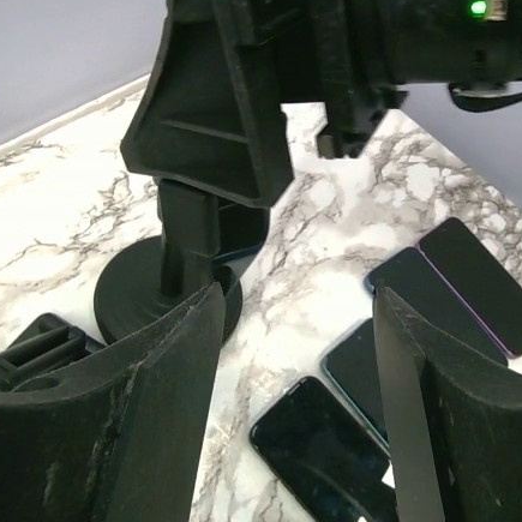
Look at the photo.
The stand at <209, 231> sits 20.1 cm from the camera.
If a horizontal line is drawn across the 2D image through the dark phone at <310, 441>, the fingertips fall above it.
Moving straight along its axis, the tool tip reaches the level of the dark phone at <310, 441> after 2.7 cm.
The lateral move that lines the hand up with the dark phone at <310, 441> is 0.1 cm to the right.
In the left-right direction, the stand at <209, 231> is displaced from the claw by 4.0 cm to the left.
